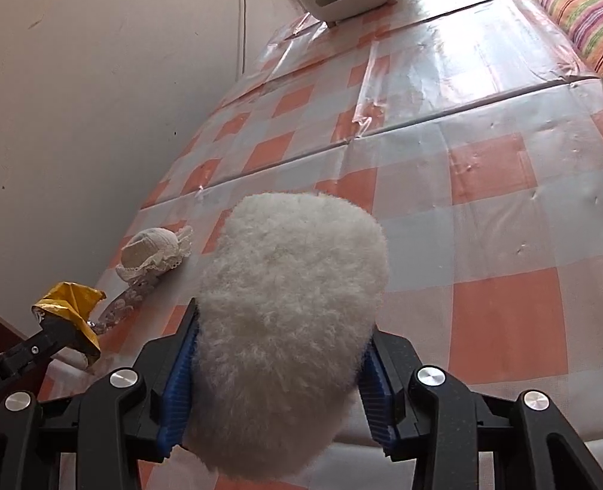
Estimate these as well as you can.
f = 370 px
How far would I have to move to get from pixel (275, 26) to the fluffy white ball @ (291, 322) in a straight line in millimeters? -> 1347
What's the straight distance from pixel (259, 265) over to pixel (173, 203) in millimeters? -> 383
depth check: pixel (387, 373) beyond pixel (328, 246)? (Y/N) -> N
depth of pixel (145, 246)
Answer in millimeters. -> 318
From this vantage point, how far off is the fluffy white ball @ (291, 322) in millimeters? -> 93
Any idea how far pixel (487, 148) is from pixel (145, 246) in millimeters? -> 295
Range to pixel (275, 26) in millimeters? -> 1167
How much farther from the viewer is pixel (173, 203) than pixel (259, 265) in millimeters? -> 346
